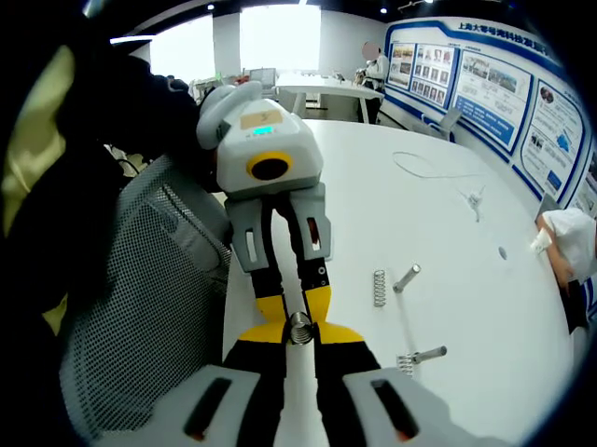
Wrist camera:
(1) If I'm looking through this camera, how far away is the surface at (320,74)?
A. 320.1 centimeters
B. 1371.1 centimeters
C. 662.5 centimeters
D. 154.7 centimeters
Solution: A.
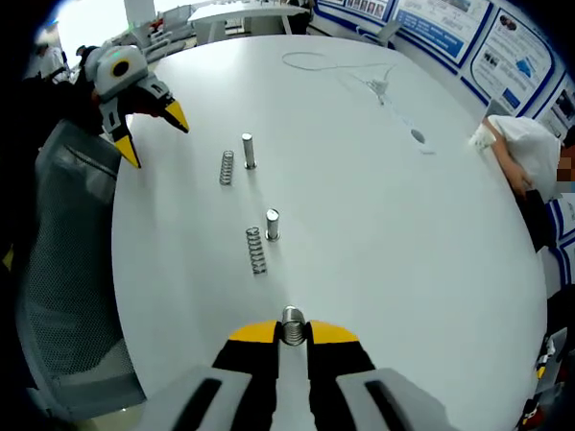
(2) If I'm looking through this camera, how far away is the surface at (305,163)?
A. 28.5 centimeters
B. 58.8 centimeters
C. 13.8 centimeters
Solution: A.
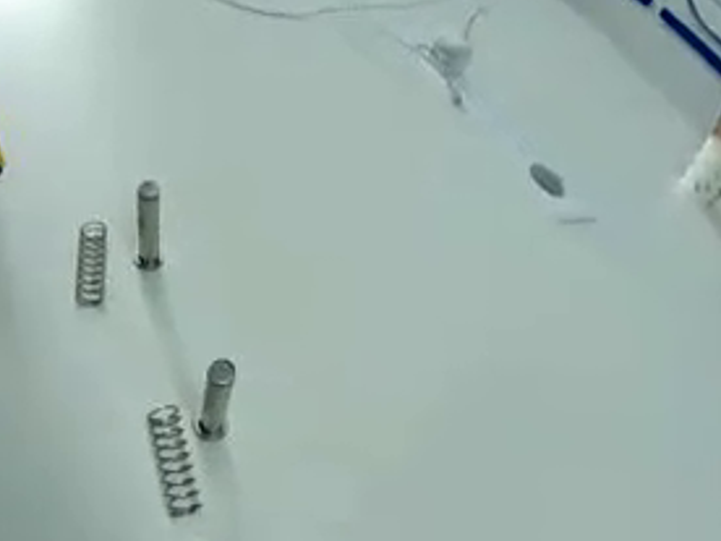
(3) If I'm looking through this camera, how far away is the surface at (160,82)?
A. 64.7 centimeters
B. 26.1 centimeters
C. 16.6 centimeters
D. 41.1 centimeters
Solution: D.
